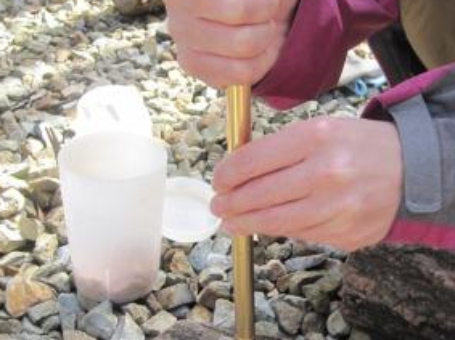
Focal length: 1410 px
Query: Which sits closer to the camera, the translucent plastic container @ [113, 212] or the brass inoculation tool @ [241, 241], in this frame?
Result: the brass inoculation tool
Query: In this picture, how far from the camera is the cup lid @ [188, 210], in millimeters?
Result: 1172 millimeters
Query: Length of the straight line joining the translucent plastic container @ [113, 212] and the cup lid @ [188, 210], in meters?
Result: 0.159 meters
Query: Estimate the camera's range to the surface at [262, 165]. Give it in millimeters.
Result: 772 millimeters
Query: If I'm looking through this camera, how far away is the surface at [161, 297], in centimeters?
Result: 108.4 centimeters
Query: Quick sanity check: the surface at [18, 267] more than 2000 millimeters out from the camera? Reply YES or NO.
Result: NO
